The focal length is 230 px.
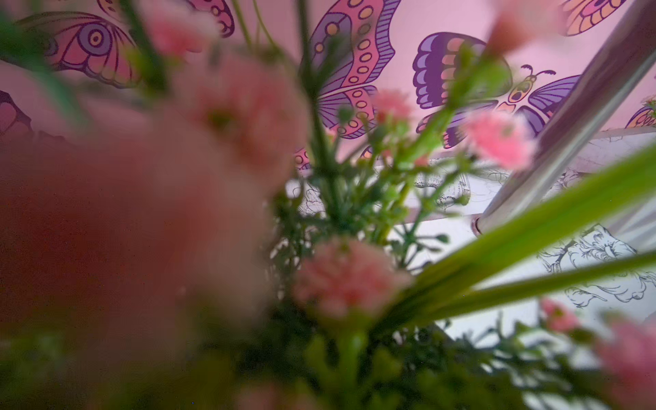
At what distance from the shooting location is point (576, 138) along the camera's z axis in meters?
0.124

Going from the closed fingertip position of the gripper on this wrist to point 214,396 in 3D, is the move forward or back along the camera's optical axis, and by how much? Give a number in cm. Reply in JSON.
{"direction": "back", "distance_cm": 1.8}

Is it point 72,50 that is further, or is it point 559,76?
point 559,76

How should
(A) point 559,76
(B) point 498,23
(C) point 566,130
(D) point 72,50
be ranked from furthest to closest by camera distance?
(A) point 559,76 > (B) point 498,23 > (D) point 72,50 > (C) point 566,130

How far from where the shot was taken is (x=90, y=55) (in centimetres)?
25.7

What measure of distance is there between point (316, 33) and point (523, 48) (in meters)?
0.283

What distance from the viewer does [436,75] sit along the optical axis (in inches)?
12.49

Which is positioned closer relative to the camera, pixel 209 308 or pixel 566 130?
pixel 209 308

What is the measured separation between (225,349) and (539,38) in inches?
18.43

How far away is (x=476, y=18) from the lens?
0.931 feet

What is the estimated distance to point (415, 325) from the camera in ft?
0.275

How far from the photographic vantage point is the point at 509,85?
0.338 m

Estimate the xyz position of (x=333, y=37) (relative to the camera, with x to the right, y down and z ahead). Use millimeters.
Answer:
(19, -182, 275)

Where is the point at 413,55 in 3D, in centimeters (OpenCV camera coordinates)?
(12.5, -17.6, 29.8)

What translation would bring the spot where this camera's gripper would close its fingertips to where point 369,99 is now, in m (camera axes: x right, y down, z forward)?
(0.073, -0.185, 0.233)

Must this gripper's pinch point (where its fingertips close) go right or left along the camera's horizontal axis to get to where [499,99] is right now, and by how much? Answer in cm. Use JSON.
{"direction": "right", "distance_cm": 27.8}

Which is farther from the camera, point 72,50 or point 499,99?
point 499,99

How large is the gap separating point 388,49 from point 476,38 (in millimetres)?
116

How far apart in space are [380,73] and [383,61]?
0.014 m

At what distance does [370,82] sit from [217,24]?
194 millimetres

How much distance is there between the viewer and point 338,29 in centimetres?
27.1

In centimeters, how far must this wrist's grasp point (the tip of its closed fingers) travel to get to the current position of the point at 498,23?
39.6

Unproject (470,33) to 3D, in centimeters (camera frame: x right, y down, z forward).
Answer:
(19.5, -19.9, 29.2)

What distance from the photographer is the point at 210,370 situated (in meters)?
0.081

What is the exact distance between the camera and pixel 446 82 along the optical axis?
0.323 meters

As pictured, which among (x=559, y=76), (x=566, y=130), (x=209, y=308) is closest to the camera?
(x=209, y=308)

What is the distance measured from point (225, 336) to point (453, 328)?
20.2 centimetres
